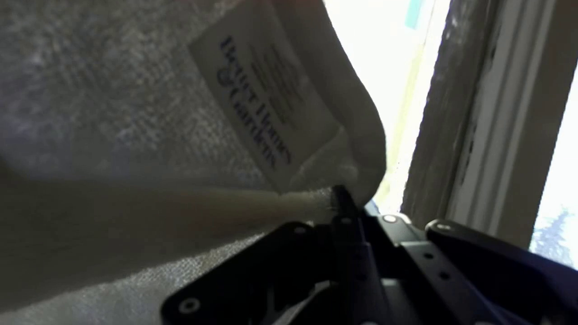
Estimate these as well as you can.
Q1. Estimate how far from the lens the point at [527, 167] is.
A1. Estimated at 16.6 centimetres.

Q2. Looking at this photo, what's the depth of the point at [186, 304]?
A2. Somewhere near 8.5 centimetres.

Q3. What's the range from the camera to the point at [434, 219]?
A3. 19.5 centimetres from the camera.

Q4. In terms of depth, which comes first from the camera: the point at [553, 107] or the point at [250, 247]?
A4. The point at [250, 247] is the nearer one.

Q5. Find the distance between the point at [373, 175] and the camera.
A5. Looks like 15.4 centimetres.

